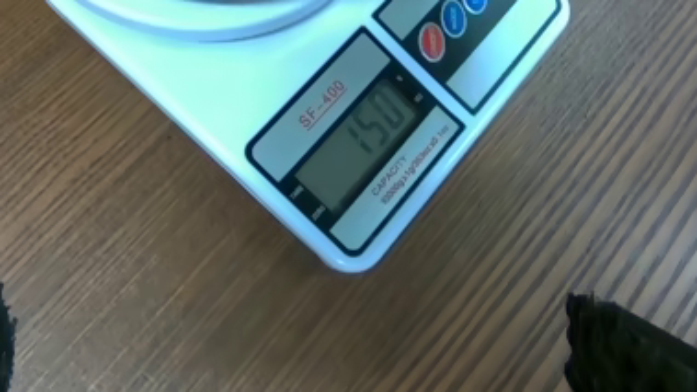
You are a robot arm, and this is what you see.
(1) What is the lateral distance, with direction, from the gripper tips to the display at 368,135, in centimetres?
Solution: right: 2.5
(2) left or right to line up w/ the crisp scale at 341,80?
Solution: right
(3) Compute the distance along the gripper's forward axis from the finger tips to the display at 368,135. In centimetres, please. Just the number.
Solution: 12.5
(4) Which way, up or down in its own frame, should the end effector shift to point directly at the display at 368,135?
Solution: down
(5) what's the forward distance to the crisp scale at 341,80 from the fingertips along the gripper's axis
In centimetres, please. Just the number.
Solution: 13.5
